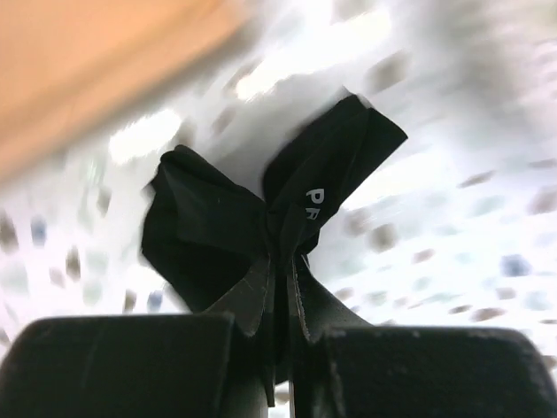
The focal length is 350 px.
**Question:** camera-to-surface at <490, 305> minus camera-to-surface at <318, 46> (metres)? Tell me briefly.
**Answer:** Something like 0.049 m.

**Question:** camera-to-surface at <333, 264> minus camera-to-surface at <196, 59> (metres)? Tell me briefly.
**Answer:** Something like 0.041 m.

